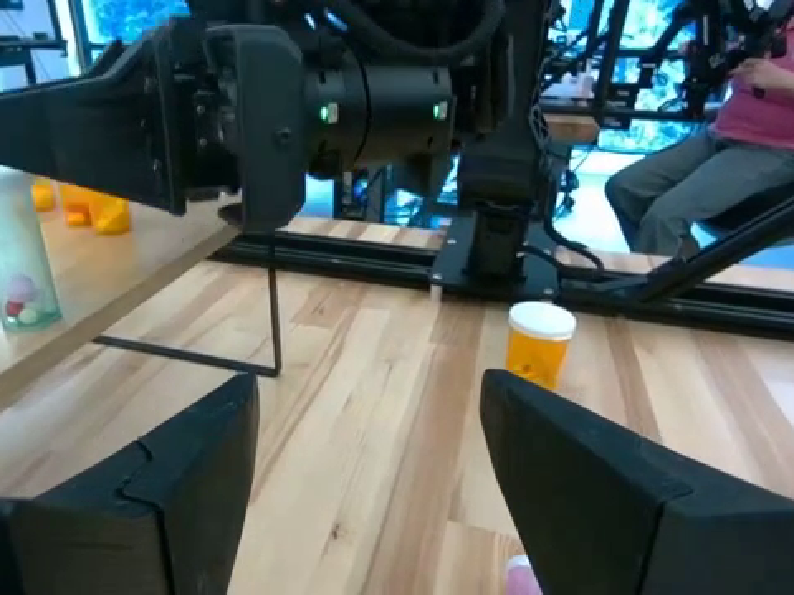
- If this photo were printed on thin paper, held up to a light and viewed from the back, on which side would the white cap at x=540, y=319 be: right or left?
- left
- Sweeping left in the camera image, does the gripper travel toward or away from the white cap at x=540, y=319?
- away from
